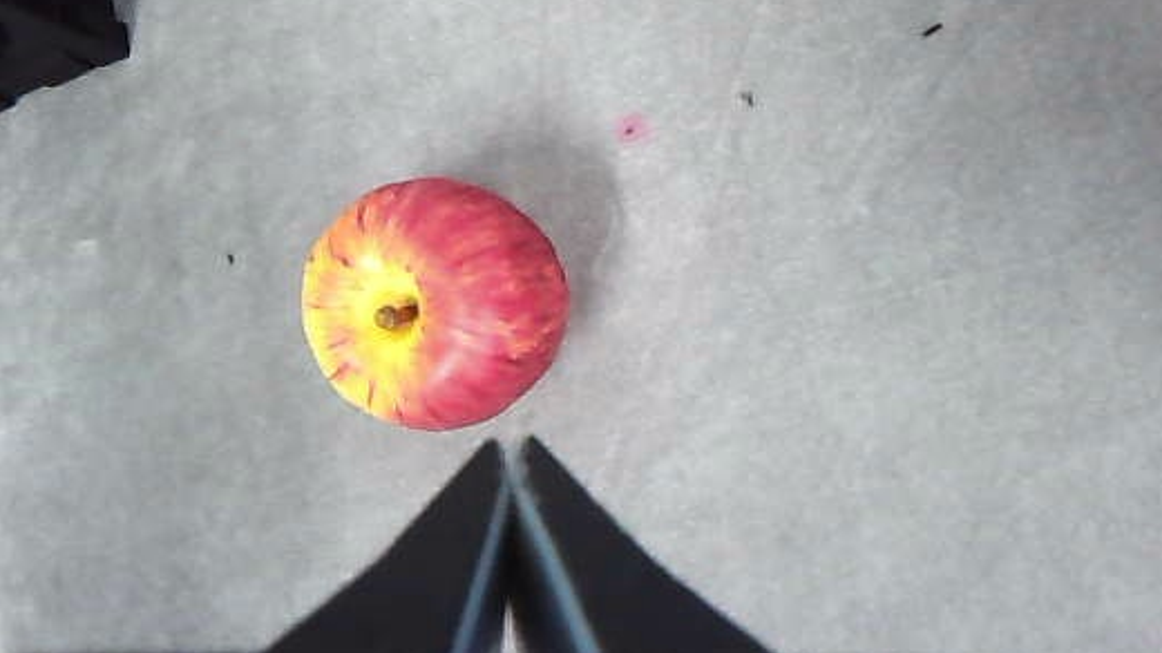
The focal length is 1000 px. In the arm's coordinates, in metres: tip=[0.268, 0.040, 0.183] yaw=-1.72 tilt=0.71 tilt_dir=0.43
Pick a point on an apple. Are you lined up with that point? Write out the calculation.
Apple: at (436, 303)
Going straight down, the gripper lands at: (767, 475)
Offset right in the picture ≈ -0.073 m
Offset up in the picture ≈ 0.044 m
Picture right, in the arm's axes = (cos(yaw), sin(yaw)) = (cos(-1.72), sin(-1.72)) = (-0.149, -0.989)
Picture up, in the arm's axes = (-sin(yaw), cos(yaw)) = (0.989, -0.149)
Move = offset right · picture right + offset up · picture up = -0.073 · (-0.149, -0.989) + 0.044 · (0.989, -0.149) = (0.054, 0.066) m
Target = tip + move = (0.268, 0.040) + (0.054, 0.066) = (0.322, 0.106) m
Length of the move = √(0.054² + 0.066²) = 0.085 m
Lined up (within 0.02 m)? 0.085 ≥ 0.02, so no
